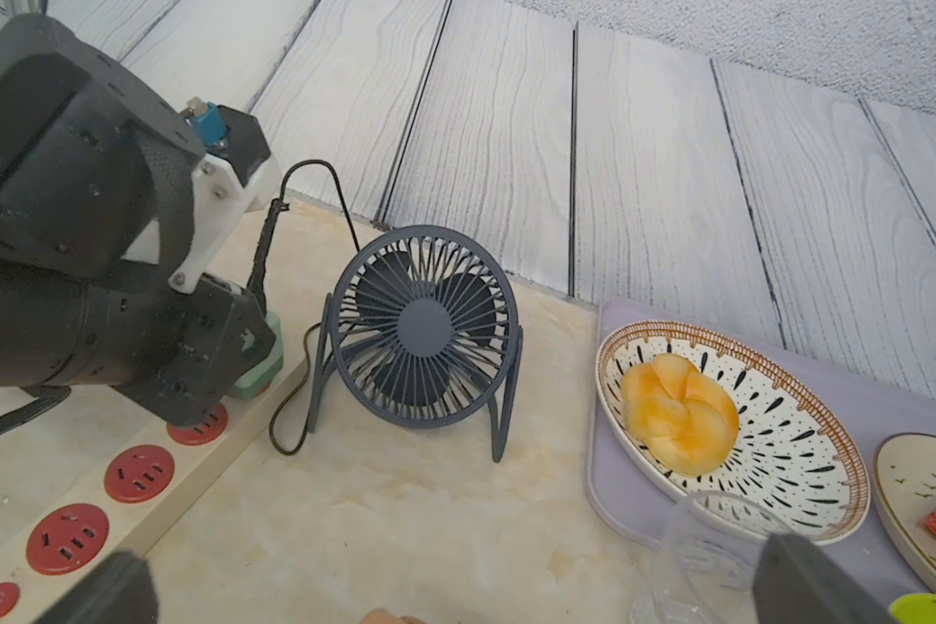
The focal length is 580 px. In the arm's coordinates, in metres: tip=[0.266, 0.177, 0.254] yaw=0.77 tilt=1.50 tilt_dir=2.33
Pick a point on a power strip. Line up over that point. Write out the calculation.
Power strip: pixel (105, 505)
Going straight down, the gripper lands: below the image
Offset right in the image ≈ -0.152 m
Offset up in the image ≈ 0.149 m
Image right, in the arm's axes = (cos(yaw), sin(yaw)) = (cos(0.77), sin(0.77)) = (0.718, 0.696)
Image up, in the arm's axes = (-sin(yaw), cos(yaw)) = (-0.696, 0.718)
Move = offset right · image right + offset up · image up = -0.152 · (0.718, 0.696) + 0.149 · (-0.696, 0.718) = (-0.213, 0.001) m
New position = tip + move = (0.266, 0.177) + (-0.213, 0.001) = (0.053, 0.178) m
Distance to move = √((-0.213)² + 0.001²) = 0.213 m
Lined up before the move (within 0.02 m)? 0.213 ≥ 0.02, so no
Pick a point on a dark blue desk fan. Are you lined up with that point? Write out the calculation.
Dark blue desk fan: pixel (424, 340)
Going straight down, the gripper lands: below the image
Offset right in the image ≈ 0.020 m
Offset up in the image ≈ 0.239 m
Image right, in the arm's axes = (cos(yaw), sin(yaw)) = (cos(0.77), sin(0.77)) = (0.718, 0.696)
Image up, in the arm's axes = (-sin(yaw), cos(yaw)) = (-0.696, 0.718)
Move = offset right · image right + offset up · image up = 0.020 · (0.718, 0.696) + 0.239 · (-0.696, 0.718) = (-0.152, 0.186) m
New position = tip + move = (0.266, 0.177) + (-0.152, 0.186) = (0.114, 0.363) m
Distance to move = √((-0.152)² + 0.186²) = 0.240 m
Lined up (within 0.02 m)? 0.240 ≥ 0.02, so no
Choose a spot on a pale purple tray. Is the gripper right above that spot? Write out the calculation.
Pale purple tray: pixel (610, 474)
Going straight down, the gripper lands: below the image
Offset right in the image ≈ 0.164 m
Offset up in the image ≈ 0.215 m
Image right, in the arm's axes = (cos(yaw), sin(yaw)) = (cos(0.77), sin(0.77)) = (0.718, 0.696)
Image up, in the arm's axes = (-sin(yaw), cos(yaw)) = (-0.696, 0.718)
Move = offset right · image right + offset up · image up = 0.164 · (0.718, 0.696) + 0.215 · (-0.696, 0.718) = (-0.032, 0.269) m
New position = tip + move = (0.266, 0.177) + (-0.032, 0.269) = (0.234, 0.446) m
Distance to move = √((-0.032)² + 0.269²) = 0.271 m
Lined up (within 0.02 m)? 0.271 ≥ 0.02, so no
